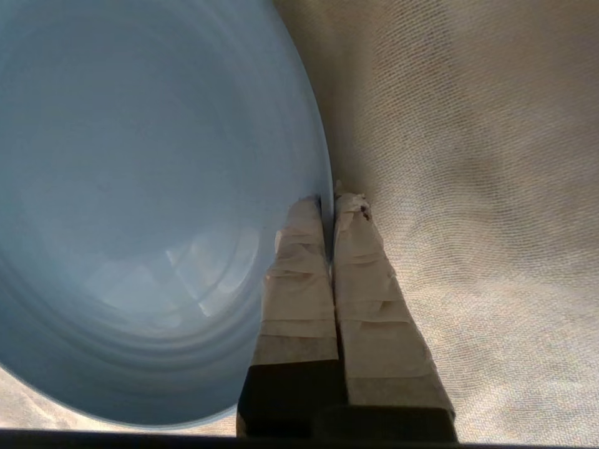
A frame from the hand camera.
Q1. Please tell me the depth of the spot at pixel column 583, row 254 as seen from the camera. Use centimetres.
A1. 9.5cm.

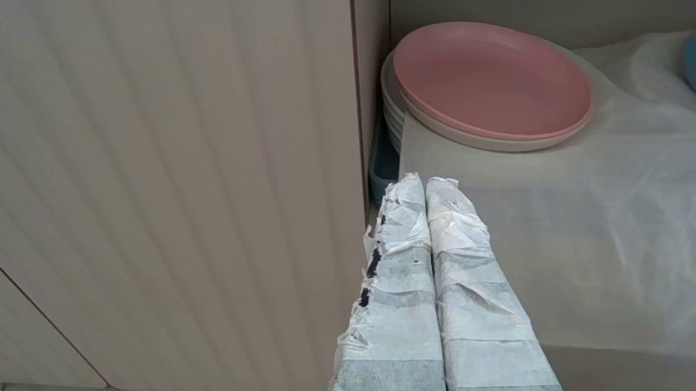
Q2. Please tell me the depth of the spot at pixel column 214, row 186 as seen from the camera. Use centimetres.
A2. 42.3cm.

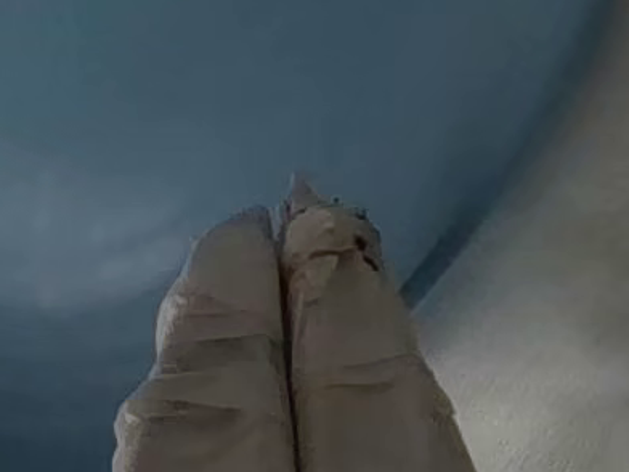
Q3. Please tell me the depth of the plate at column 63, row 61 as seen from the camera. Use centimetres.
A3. 17.3cm.

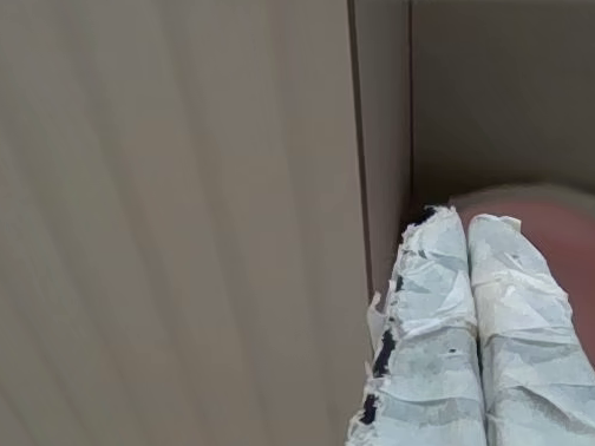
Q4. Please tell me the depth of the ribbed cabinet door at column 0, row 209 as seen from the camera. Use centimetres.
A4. 43.9cm.

